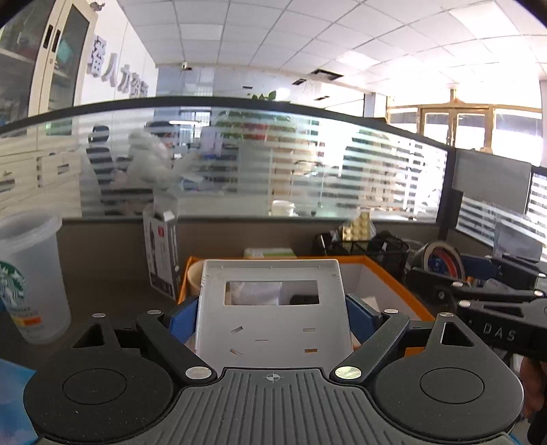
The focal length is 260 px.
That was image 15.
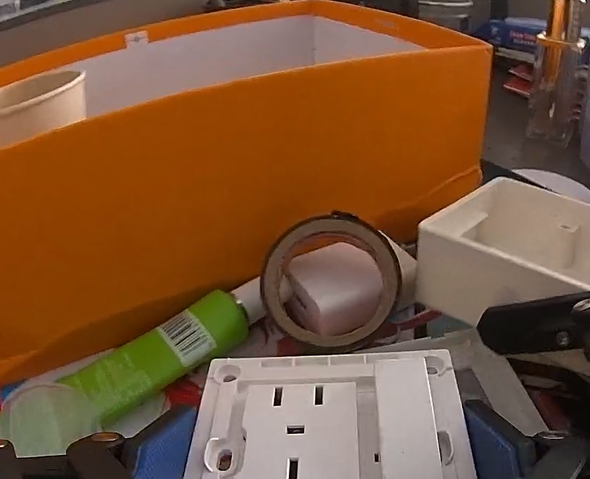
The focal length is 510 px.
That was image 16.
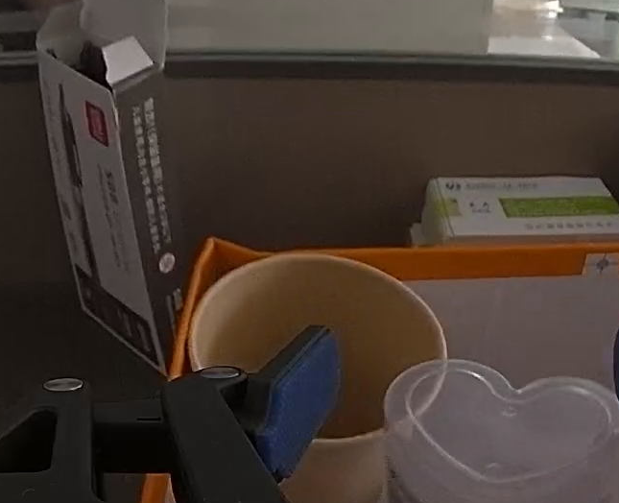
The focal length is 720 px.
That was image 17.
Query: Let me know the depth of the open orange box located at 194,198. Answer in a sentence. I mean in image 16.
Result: The open orange box located at 194,198 is at a depth of 19.3 cm.
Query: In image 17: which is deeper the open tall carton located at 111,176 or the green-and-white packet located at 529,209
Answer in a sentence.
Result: Between the open tall carton located at 111,176 and the green-and-white packet located at 529,209, the one lying at greater depth is the green-and-white packet.
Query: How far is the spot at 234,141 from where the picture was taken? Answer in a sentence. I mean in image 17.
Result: Relative to the camera, the spot at 234,141 sits at a depth of 34.5 cm.
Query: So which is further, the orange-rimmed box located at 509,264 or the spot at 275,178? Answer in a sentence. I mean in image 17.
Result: Of the orange-rimmed box located at 509,264 and the spot at 275,178, the one farther from the camera is the spot at 275,178.
